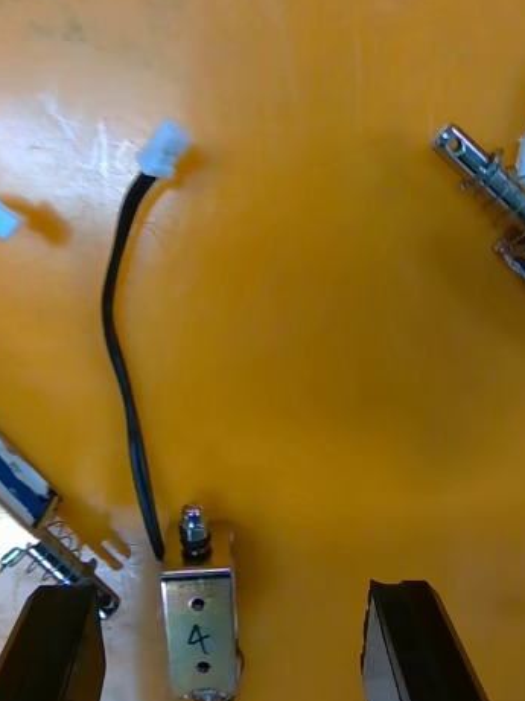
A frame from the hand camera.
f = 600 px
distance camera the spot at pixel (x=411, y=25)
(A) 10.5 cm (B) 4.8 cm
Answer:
(A)
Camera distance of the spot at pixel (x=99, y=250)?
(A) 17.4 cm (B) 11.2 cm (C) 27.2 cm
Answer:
(B)
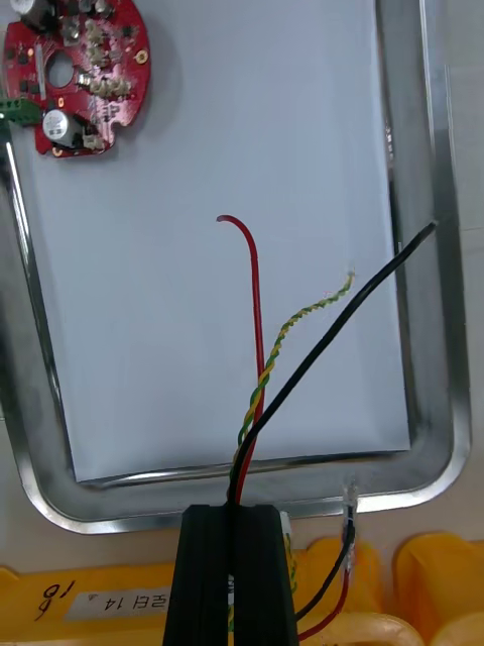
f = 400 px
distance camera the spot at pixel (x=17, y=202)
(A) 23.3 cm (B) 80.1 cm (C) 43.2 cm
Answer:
(A)
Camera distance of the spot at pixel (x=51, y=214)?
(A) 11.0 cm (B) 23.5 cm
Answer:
(B)
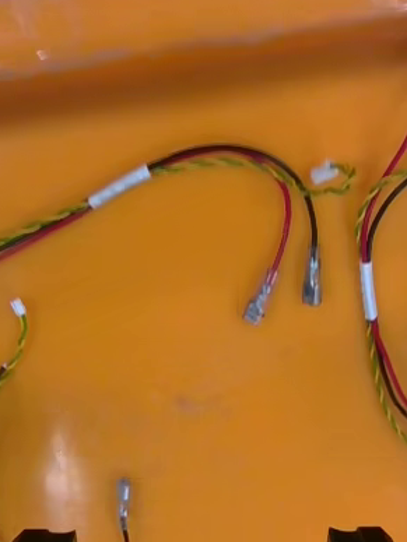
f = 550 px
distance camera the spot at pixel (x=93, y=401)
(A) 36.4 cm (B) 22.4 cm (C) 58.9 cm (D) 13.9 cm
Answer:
(B)
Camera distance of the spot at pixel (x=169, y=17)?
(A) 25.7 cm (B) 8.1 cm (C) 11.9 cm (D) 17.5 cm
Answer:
(C)
